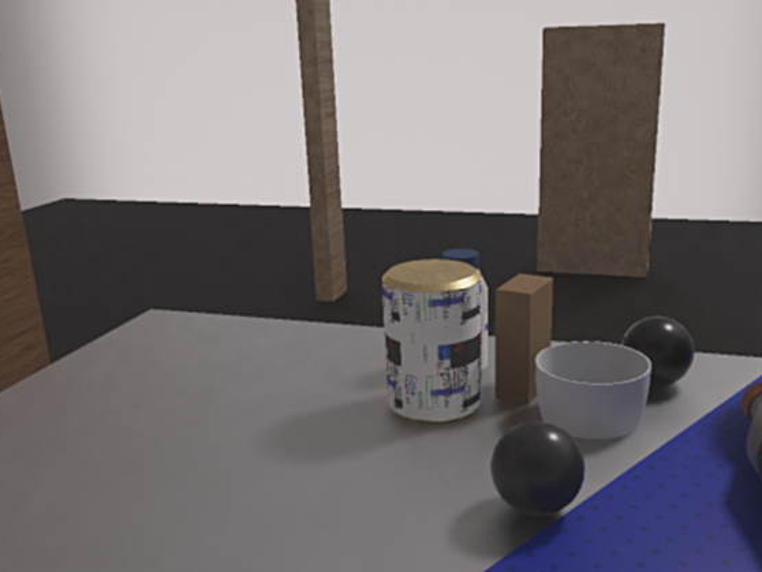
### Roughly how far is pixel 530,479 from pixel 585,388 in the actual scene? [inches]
Approx. 4.9 inches

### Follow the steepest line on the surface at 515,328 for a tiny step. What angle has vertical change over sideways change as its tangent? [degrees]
Approx. 90 degrees

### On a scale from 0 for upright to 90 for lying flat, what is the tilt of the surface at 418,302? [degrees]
Approx. 0 degrees

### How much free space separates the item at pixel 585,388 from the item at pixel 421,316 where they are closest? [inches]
Approx. 1.6 inches

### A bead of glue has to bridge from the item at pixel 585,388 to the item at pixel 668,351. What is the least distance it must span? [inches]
Approx. 0.7 inches

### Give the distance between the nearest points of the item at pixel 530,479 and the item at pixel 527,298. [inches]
Approx. 4.8 inches

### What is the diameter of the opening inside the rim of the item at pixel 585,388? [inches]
Approx. 3.2 inches

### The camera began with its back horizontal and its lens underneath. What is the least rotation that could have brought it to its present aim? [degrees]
Approx. 73 degrees

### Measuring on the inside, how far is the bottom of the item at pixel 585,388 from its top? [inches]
Approx. 1.7 inches

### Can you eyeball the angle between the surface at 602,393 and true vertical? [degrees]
Approx. 2 degrees

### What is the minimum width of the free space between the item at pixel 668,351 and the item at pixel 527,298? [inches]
Approx. 2.2 inches

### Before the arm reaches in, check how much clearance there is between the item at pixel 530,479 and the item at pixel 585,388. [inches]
Approx. 2.7 inches

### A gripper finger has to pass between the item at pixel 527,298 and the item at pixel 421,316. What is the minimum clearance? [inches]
Approx. 0.5 inches

